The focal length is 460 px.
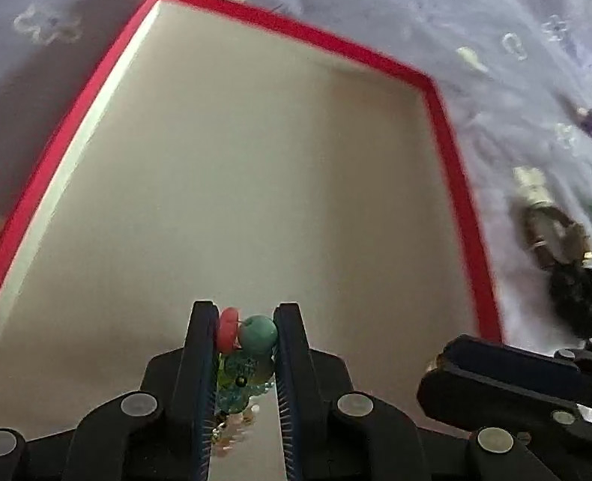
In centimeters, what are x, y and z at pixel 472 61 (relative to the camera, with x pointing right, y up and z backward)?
(17.9, 17.2, -41.2)

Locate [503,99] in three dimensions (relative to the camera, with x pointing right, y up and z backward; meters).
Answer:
(0.202, 0.130, -0.399)

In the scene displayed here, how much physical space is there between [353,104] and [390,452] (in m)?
0.268

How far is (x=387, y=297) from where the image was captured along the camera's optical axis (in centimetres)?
22.7

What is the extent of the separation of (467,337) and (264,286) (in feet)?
0.294

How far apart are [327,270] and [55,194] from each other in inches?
5.09

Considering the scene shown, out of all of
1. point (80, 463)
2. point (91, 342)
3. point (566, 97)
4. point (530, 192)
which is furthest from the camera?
point (566, 97)

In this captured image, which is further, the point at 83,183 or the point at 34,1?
the point at 34,1

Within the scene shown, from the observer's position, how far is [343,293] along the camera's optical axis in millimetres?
218

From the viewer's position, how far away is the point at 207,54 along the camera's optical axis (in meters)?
0.276

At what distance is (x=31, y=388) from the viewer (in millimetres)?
135

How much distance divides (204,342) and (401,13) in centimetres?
39.3

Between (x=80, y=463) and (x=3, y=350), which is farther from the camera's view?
(x=3, y=350)

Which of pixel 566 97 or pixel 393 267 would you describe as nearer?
pixel 393 267

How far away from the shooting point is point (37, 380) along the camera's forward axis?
0.452ft

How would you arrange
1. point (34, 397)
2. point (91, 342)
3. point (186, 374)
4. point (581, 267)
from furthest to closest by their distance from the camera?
point (581, 267)
point (91, 342)
point (34, 397)
point (186, 374)

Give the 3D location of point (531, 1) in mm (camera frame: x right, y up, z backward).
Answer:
(341, 321, -524)

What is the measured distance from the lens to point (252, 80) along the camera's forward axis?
279mm

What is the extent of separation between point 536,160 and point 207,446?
0.382 metres

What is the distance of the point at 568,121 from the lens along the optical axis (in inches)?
18.68

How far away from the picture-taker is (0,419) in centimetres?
12.4

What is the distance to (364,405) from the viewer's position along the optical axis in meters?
0.085

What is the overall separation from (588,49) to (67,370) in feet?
2.501
